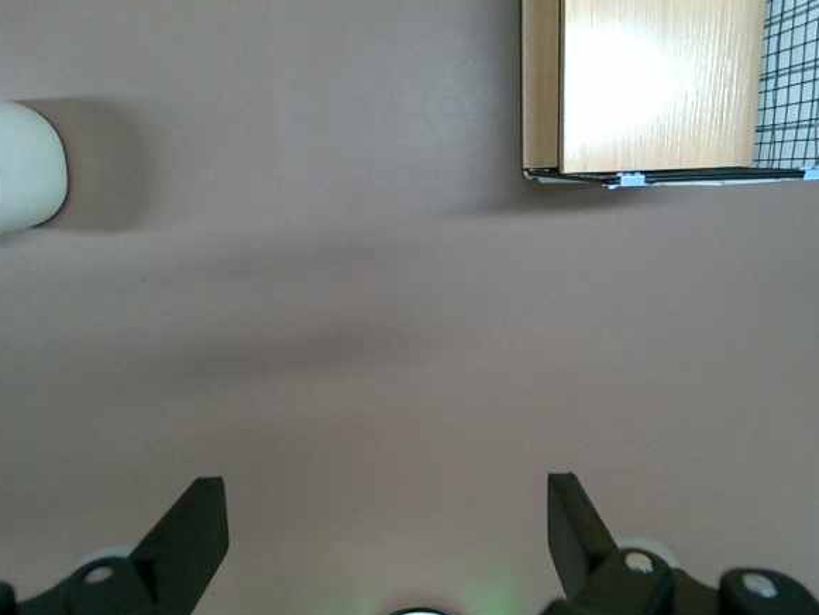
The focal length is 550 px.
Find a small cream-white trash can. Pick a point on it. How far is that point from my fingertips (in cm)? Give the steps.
Where the fingertips would meet: pixel (392, 470), depth ~ 15.5 cm
Small cream-white trash can: pixel (17, 161), depth ~ 48.1 cm
Forward = object depth - fingertip depth = 48.1 - 15.5 = 32.6 cm
Right of the fingertips ~ -35.6 cm
Down from the fingertips ~ -16.2 cm
Total distance = sqrt(forward**2 + right**2 + down**2) = sqrt(32.6**2 + (-35.6)**2 + (-16.2)**2) = 50.9 cm
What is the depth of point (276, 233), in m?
0.59
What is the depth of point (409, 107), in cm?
56.6
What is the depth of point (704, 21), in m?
0.42
